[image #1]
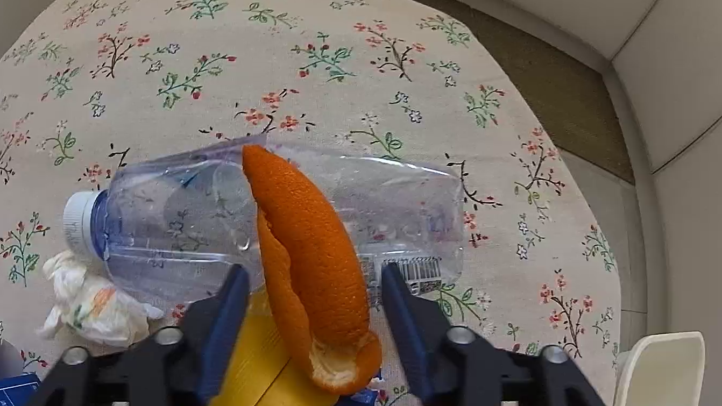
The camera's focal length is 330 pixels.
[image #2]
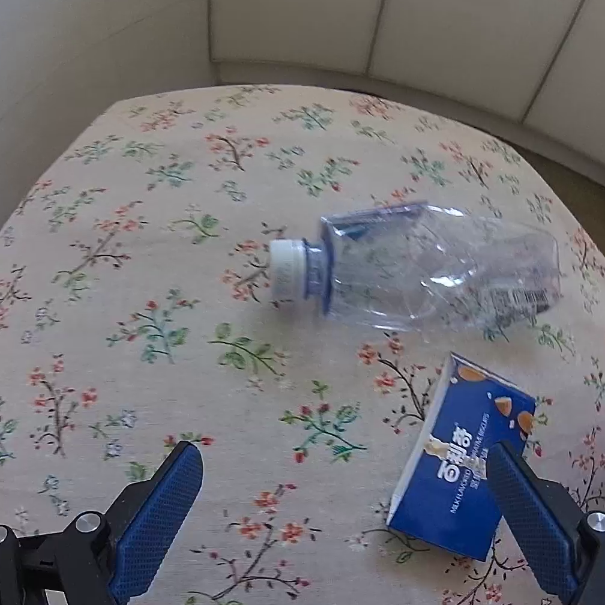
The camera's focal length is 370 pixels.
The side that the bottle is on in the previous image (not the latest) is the left.
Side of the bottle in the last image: right.
